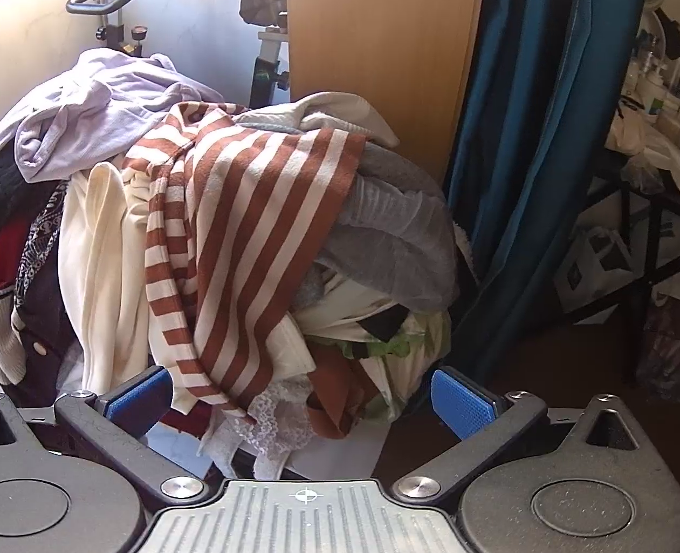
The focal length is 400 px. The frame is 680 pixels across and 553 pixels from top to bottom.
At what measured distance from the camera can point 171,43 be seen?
4.308 ft

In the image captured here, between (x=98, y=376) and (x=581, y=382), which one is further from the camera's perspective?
(x=581, y=382)

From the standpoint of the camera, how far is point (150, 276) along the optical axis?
0.37 m

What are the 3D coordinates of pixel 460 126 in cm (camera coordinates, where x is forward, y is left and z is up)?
(66.6, -21.8, 26.4)

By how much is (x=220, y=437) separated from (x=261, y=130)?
39.7cm

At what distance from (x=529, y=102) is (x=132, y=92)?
0.61 metres

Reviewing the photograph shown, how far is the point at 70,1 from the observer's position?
0.75 metres

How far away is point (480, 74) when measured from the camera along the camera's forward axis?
565mm

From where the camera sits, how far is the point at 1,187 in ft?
1.52

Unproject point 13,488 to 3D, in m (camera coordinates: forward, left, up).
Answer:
(0.042, 0.051, -0.034)

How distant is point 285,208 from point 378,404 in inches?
10.84

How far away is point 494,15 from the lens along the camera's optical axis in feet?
1.59

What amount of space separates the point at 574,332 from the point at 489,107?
0.93m

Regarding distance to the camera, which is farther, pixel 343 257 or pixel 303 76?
pixel 303 76

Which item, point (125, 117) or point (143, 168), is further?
point (125, 117)

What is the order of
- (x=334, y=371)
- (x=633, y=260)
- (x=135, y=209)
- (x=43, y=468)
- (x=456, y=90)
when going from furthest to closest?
(x=633, y=260), (x=456, y=90), (x=334, y=371), (x=135, y=209), (x=43, y=468)

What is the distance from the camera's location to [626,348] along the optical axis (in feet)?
3.77

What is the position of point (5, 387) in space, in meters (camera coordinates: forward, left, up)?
(0.512, 0.580, -0.199)

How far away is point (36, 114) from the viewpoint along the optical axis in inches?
16.57

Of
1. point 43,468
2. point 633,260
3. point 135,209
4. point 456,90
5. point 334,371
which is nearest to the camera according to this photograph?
point 43,468

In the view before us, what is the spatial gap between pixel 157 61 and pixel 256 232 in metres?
0.56

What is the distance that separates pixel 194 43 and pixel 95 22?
45.0 centimetres

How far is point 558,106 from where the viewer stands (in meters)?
0.33
